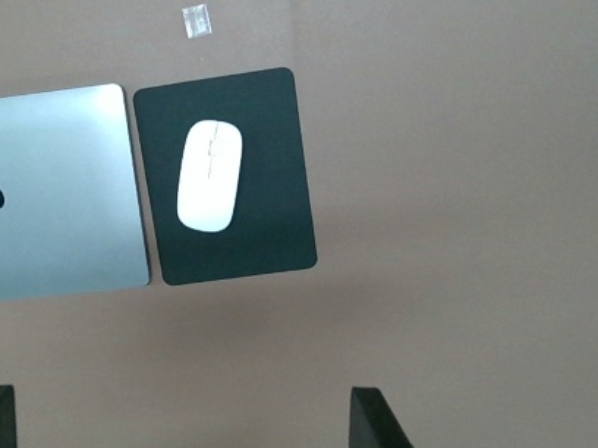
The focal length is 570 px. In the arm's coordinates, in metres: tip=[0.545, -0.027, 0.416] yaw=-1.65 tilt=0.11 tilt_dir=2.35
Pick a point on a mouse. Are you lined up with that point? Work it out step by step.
Mouse: pixel (211, 176)
Spot straight below the gripper: (238, 179)
Error right in the picture ≈ -0.026 m
Error up in the picture ≈ 0.004 m
Picture right, in the arm's axes = (cos(yaw), sin(yaw)) = (cos(-1.65), sin(-1.65)) = (-0.079, -0.997)
Picture up, in the arm's axes = (-sin(yaw), cos(yaw)) = (0.997, -0.079)
Move = error right * picture right + error up * picture up = -0.026 * (-0.079, -0.997) + 0.004 * (0.997, -0.079) = (0.006, 0.026) m
New position = tip + move = (0.545, -0.027) + (0.006, 0.026) = (0.551, -0.001) m
Length of the move = sqrt(0.006^2 + 0.026^2) = 0.027 m
Lined up (within 0.02 m)? 0.027 >= 0.02, so no
